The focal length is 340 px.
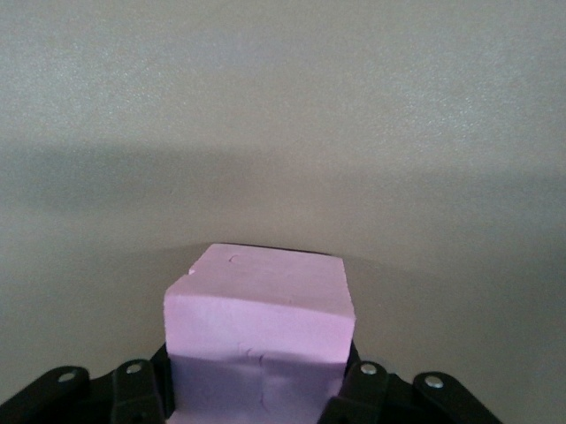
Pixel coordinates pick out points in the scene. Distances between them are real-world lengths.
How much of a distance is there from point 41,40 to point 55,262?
0.106 m

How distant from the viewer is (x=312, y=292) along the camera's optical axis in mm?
125

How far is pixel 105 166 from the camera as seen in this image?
0.536 ft

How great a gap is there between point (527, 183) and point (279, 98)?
123mm

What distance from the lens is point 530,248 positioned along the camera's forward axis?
0.167 metres

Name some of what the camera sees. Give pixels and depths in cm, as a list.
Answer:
- pink block (258, 339): 11.3 cm

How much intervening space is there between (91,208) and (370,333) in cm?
15.5

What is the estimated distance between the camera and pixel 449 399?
0.097 meters

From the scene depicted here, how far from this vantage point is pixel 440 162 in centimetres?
15.9

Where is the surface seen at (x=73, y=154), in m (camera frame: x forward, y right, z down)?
(0.162, -0.101, -0.030)

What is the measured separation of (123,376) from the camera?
0.350ft

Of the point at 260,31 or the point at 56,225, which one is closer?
the point at 260,31

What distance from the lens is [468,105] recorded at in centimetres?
15.3

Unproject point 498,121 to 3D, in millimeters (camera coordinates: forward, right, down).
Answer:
(154, 97, -43)

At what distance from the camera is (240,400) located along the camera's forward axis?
0.120 meters

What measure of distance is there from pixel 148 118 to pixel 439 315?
0.173 m
